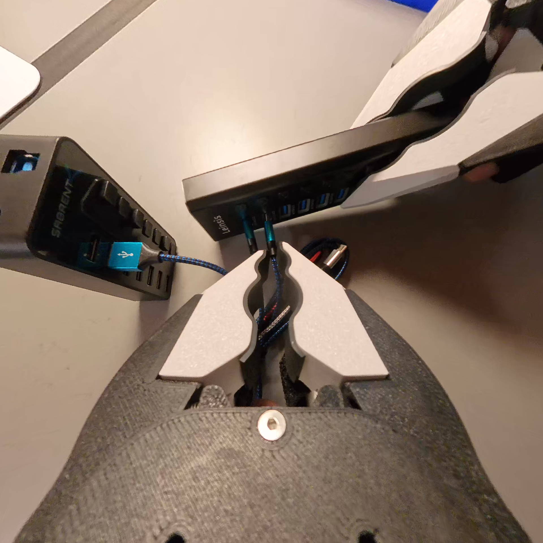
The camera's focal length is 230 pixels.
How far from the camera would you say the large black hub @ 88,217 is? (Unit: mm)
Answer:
101 millimetres
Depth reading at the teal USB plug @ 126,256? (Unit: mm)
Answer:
111 millimetres
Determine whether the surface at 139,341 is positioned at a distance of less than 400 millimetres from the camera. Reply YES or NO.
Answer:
YES
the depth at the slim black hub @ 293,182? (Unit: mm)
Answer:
130 millimetres
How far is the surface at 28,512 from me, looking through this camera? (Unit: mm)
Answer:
139 millimetres
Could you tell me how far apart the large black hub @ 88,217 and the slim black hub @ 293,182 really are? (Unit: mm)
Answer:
102 millimetres
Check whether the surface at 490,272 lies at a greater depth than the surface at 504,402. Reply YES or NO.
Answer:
YES
